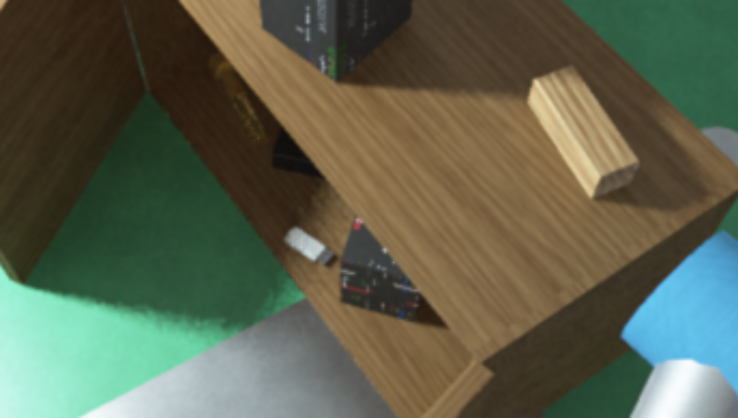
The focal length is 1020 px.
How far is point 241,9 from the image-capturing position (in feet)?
2.309

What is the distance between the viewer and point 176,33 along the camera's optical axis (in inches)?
36.66

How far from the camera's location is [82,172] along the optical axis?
89.8 centimetres

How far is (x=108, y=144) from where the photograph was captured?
3.046 ft

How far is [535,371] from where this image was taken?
68.5cm

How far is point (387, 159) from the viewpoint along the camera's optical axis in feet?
2.113

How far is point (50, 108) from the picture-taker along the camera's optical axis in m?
0.808

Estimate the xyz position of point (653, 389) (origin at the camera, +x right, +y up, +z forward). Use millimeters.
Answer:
(136, -87, 496)

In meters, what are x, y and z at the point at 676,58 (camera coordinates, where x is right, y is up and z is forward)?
(0.288, 0.139, 1.001)

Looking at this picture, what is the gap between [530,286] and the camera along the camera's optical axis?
60.1cm

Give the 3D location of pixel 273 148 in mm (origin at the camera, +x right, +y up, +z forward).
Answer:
(-88, 54, 932)

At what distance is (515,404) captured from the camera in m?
0.730
